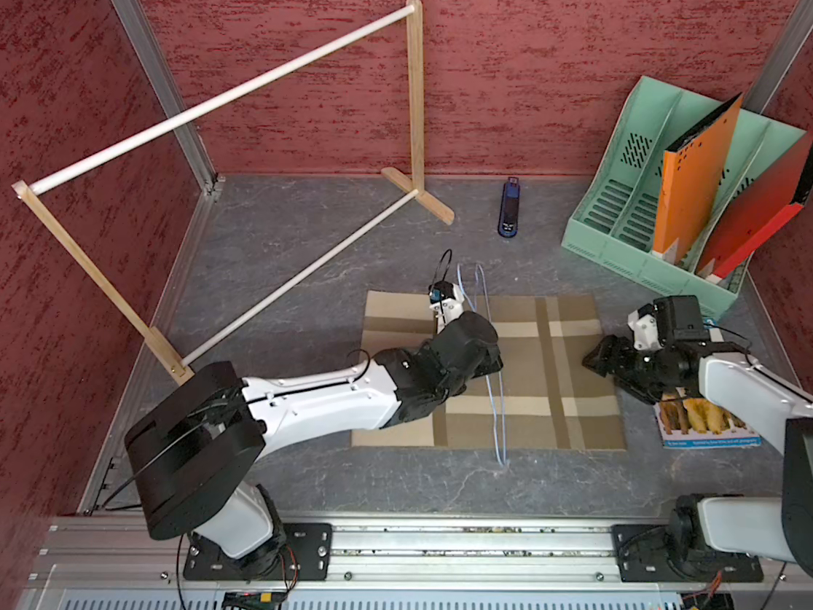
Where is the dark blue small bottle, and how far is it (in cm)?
(511, 205), 117.2 cm
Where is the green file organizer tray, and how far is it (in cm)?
(615, 211), 116.6 cm
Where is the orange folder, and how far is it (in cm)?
(690, 173), 86.2 cm
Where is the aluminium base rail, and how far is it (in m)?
(576, 556), 0.767 m
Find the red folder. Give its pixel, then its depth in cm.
(782, 192), 78.9 cm
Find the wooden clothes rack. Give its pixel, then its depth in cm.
(417, 103), 99.2 cm
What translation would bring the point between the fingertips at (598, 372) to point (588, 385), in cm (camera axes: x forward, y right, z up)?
-2.2, -2.4, -1.6
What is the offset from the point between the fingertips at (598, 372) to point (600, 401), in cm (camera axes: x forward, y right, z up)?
-2.6, -0.4, -4.3
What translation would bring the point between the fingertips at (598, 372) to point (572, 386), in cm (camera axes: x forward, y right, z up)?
-0.7, -4.7, -2.3
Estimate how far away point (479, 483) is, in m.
0.819
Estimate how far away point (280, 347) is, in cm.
97.0
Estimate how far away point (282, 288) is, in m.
1.016
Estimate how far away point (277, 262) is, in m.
1.086
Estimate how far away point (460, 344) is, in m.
0.627
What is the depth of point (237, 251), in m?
1.097
